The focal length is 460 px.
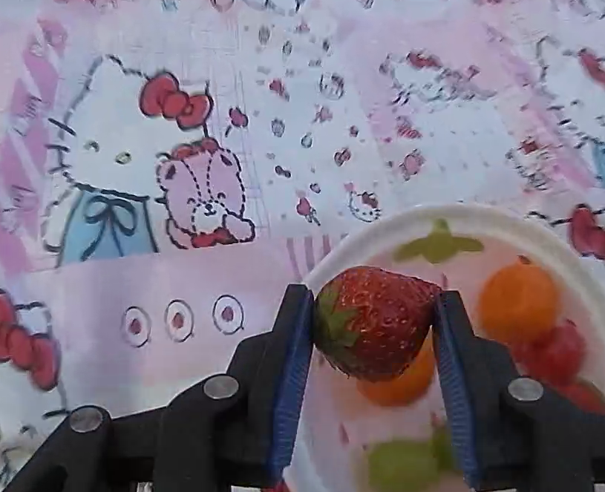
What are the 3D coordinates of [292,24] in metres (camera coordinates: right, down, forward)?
(-0.010, -0.148, 0.284)

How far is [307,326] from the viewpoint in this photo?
0.361 ft

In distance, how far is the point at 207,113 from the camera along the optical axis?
0.797ft

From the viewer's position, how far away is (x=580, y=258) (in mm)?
225

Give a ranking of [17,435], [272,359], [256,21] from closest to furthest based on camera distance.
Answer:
[272,359], [17,435], [256,21]

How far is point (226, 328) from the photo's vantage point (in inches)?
8.07

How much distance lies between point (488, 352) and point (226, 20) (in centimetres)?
26.8

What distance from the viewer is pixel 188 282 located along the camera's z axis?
208 millimetres

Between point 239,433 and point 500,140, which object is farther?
point 500,140

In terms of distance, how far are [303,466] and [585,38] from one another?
15.11 inches

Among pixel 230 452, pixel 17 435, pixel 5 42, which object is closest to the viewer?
pixel 230 452

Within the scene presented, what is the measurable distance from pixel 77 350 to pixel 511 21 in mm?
371

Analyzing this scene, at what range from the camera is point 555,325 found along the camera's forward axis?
0.208m

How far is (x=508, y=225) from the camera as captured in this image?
9.15 inches

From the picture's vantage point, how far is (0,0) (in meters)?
0.223

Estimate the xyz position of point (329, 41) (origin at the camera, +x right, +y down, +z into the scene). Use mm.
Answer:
(16, -135, 282)

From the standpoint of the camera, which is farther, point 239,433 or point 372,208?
point 372,208

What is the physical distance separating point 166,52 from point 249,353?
22.7cm

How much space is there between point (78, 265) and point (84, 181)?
44mm

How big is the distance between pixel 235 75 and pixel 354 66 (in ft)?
0.253

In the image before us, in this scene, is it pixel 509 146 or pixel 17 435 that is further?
pixel 509 146

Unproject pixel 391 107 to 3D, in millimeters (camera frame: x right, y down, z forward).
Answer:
(53, -84, 265)

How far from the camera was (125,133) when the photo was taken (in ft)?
0.765
